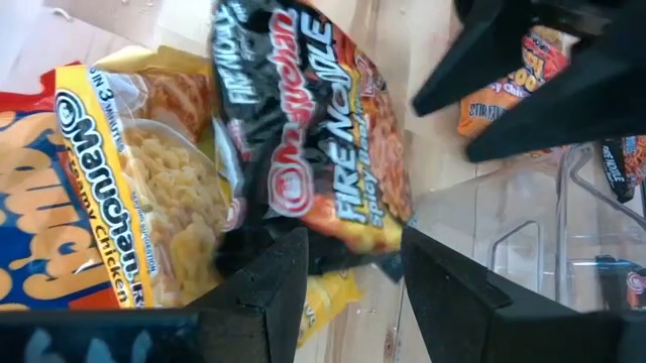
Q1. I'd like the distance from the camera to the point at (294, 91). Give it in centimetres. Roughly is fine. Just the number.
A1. 13

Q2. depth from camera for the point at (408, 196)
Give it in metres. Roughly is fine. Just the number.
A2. 0.18

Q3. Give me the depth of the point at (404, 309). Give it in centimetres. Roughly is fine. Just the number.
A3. 22

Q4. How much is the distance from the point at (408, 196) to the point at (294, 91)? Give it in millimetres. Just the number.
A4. 88

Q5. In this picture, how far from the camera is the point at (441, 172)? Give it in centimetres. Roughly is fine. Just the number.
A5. 26

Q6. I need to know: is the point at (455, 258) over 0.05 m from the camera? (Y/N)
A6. Y

